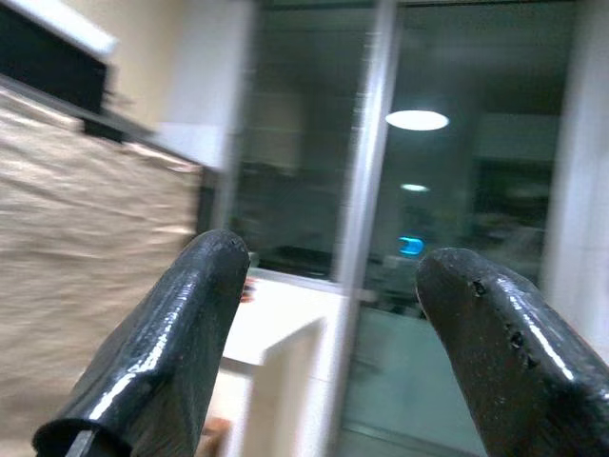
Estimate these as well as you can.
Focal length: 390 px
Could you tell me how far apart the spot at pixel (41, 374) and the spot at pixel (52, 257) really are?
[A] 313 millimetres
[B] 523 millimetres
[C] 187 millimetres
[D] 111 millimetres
[D] 111 millimetres
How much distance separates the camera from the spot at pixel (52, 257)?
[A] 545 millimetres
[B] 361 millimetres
[B] 361 millimetres
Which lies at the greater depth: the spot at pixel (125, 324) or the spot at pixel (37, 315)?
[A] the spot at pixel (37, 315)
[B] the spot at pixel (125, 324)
[A] the spot at pixel (37, 315)
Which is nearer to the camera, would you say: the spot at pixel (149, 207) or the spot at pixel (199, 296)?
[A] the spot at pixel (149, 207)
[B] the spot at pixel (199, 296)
[B] the spot at pixel (199, 296)
